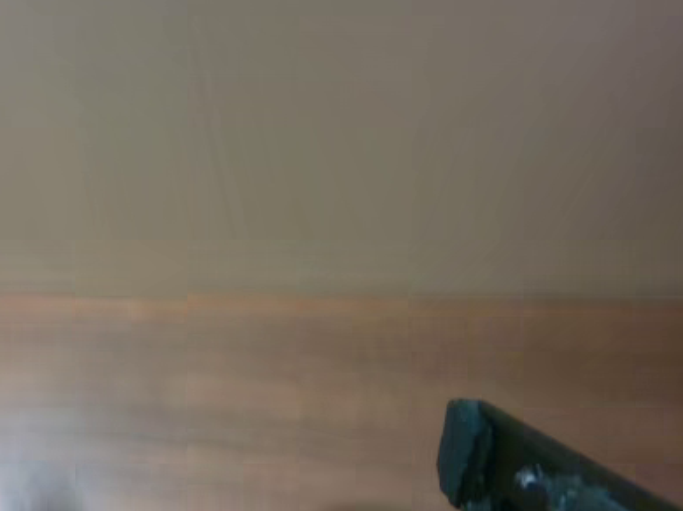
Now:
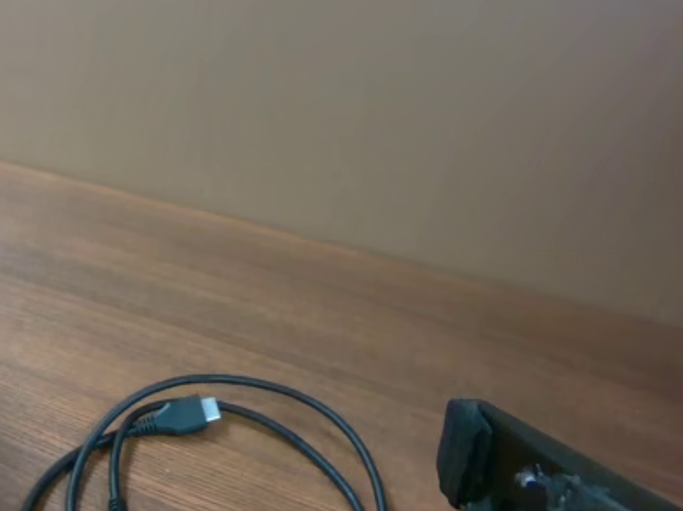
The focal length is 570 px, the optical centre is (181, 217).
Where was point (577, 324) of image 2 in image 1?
[612, 334]
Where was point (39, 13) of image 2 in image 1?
[75, 186]
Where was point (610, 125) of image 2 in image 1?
[600, 167]
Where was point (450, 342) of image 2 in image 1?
[499, 397]
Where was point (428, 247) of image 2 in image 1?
[467, 284]
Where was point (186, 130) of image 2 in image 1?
[230, 243]
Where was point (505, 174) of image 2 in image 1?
[516, 220]
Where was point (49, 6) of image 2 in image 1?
[82, 180]
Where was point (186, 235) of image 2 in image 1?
[259, 337]
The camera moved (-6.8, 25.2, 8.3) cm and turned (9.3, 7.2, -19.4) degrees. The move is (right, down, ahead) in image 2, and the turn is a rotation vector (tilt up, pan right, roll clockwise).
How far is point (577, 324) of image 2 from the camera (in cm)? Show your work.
Same point in image 1: (612, 334)
Lens distortion: small
Corrected for the turn = (612, 334) rotated by (-9.3, -7.2, 19.4) degrees = (458, 546)
Disparity in y = 546 - 324 = 222 px
Pixels from centre = 546 - 217 = 329 px
Depth = (focal length × move down - pixels from centre × move ahead) / disparity = (570 × 25.2 - 329 × 8.3) / 222 = (14364 - 2730.7) / 222 = 11633.3 / 222 = 52.4 cm
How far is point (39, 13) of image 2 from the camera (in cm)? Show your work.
Same point in image 1: (75, 186)
Lens distortion: small
Corrected for the turn = (75, 186) rotated by (-9.3, -7.2, 19.4) degrees = (1, 231)
Disparity in y = 231 - 13 = 218 px
Pixels from centre = 231 - 217 = 14 px
Depth = (focal length × move down - pixels from centre × move ahead) / disparity = (570 × 25.2 - 14 × 8.3) / 218 = (14364 - 116.2) / 218 = 14247.8 / 218 = 65.4 cm
